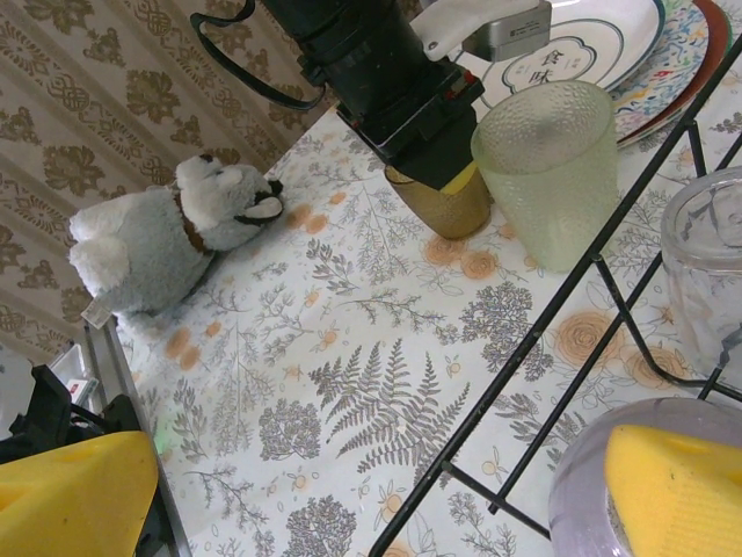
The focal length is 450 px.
Prompt: Which horizontal direction does the black dish rack at pixel 710,385 take toward the pale green tumbler in this image, right or left?
Response: left

Prompt: Relative to the photo, should the black dish rack at pixel 710,385 be pushed down or up so it arrives at the pale green tumbler?
Response: up

Prompt: Would the fingertips stop short of being level with the black dish rack at pixel 710,385 if the gripper moved 5cm the way it points? Reply YES or NO.
Response: YES

